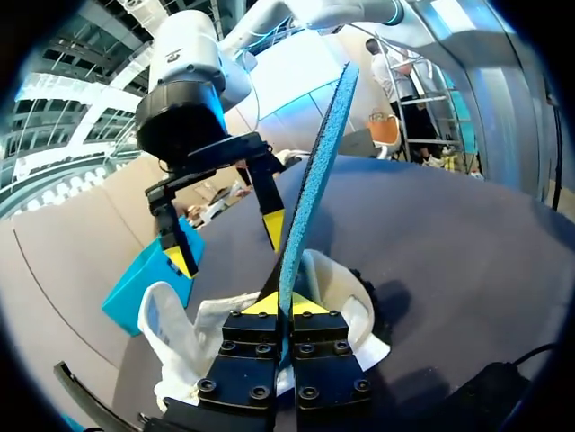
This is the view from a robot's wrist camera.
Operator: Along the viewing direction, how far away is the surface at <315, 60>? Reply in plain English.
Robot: The estimated depth of the surface at <315, 60> from the camera is 133.0 cm.
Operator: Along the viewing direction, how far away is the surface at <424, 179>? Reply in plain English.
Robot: The estimated depth of the surface at <424, 179> from the camera is 30.0 cm.
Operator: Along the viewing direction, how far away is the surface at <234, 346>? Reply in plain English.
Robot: The estimated depth of the surface at <234, 346> from the camera is 6.2 cm.
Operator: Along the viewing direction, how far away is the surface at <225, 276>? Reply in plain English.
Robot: The estimated depth of the surface at <225, 276> from the camera is 40.8 cm.
